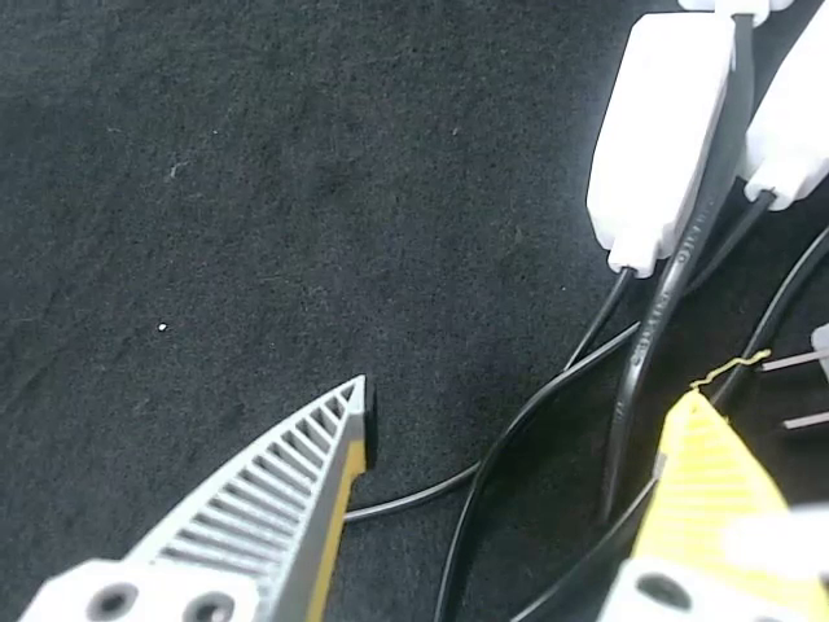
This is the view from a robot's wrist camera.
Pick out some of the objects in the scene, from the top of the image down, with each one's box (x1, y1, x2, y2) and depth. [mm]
1. white power adapter: [741, 3, 829, 210], 127 mm
2. white power adapter: [587, 13, 734, 277], 126 mm
3. black cable: [601, 16, 754, 522], 132 mm
4. black cable: [512, 225, 829, 622], 137 mm
5. black cable: [563, 267, 636, 371], 139 mm
6. black cable: [510, 479, 657, 622], 136 mm

